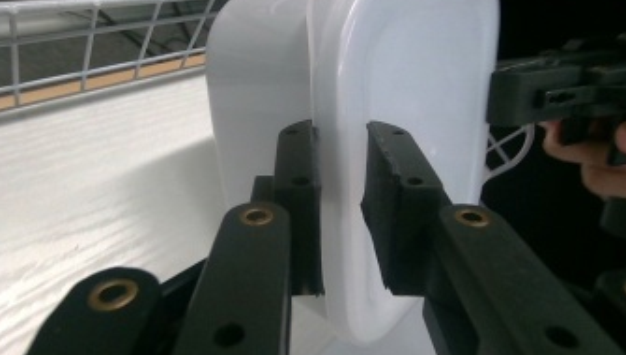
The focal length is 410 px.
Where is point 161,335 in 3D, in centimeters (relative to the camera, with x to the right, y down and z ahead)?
(-2.3, 2.4, 6.3)

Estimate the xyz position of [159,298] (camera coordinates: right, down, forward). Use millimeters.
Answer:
(-23, 18, 61)

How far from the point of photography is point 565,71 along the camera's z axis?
17.4 centimetres

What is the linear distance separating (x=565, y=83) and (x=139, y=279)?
0.187 metres

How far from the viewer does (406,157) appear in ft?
0.308

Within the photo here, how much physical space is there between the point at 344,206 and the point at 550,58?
14.9cm

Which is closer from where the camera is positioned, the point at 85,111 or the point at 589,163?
the point at 589,163

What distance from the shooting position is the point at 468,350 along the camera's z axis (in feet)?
0.229

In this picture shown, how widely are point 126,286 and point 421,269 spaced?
0.058 meters

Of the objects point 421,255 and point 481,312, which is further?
point 421,255

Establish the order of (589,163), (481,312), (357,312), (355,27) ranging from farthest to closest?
1. (589,163)
2. (357,312)
3. (355,27)
4. (481,312)

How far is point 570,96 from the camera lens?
0.574 feet

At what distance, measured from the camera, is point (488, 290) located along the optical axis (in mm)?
59

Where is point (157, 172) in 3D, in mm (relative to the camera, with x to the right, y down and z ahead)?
(-146, -5, 381)

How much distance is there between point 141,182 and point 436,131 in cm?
28.6

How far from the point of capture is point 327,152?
0.409 ft

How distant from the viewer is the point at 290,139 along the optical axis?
10.7cm

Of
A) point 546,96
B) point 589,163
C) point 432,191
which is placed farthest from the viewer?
point 589,163

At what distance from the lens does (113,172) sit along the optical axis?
360 mm

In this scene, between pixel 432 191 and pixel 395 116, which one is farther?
pixel 395 116

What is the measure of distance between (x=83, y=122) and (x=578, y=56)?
383 mm

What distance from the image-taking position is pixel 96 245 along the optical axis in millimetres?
324

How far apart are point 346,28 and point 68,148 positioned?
32.7 centimetres
